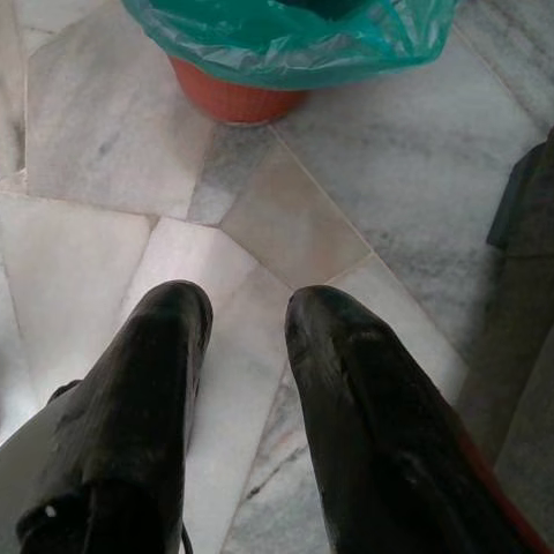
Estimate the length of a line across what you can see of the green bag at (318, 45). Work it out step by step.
True span ≈ 22.6 cm
Edges: (158, 45), (443, 45)
Apparent span = 443 − 158 = 285 px
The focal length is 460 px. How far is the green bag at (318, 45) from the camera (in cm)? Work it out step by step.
Distance from the camera = focal length × true span ÷ apparent span = 460 × 22.6 ÷ 285 = 36.5 cm
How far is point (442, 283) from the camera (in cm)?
63.6
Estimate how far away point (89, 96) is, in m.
0.636
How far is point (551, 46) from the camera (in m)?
0.645
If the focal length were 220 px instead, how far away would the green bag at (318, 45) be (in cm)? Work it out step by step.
Distance from the camera = focal length × true span ÷ apparent span = 220 × 22.6 ÷ 285 = 17.4 cm
